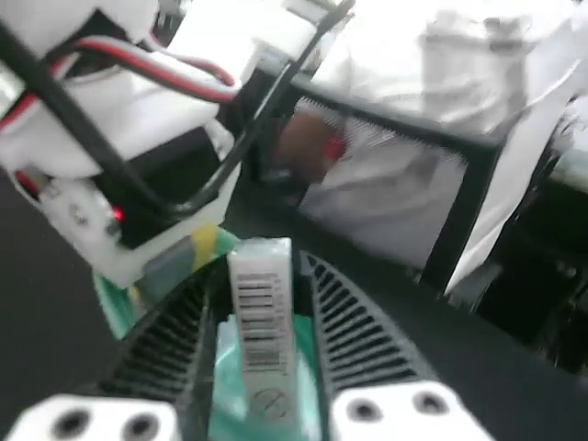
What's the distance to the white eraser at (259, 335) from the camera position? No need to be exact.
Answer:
0.13 meters
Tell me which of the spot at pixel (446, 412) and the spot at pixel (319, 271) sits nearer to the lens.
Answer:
the spot at pixel (446, 412)
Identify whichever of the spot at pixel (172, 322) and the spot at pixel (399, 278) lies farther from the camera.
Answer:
the spot at pixel (399, 278)
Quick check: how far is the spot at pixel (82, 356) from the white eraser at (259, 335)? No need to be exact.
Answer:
0.21 meters
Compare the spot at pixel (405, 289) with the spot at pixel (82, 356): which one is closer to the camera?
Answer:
the spot at pixel (82, 356)
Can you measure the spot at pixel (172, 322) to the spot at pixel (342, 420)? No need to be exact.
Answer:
0.05 meters
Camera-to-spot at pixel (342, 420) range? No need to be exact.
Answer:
0.07 meters
